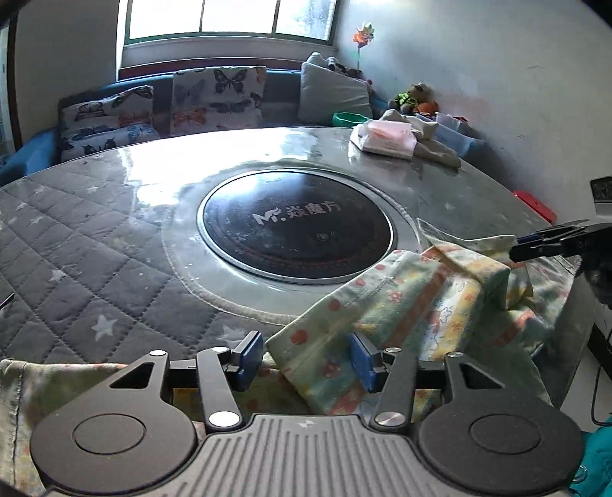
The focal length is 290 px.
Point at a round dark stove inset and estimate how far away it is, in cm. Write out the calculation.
Location: (287, 225)
Endpoints: (197, 221), (394, 231)
Apparent size = sqrt((394 - 197)^2 + (231 - 221)^2) = 197 px
True size: about 23.1 cm
Depth = focal length * true size / apparent size = 290 * 23.1 / 197 = 34.0 cm
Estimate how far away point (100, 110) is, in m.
1.115
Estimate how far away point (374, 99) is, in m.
2.039
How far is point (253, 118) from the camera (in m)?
1.641
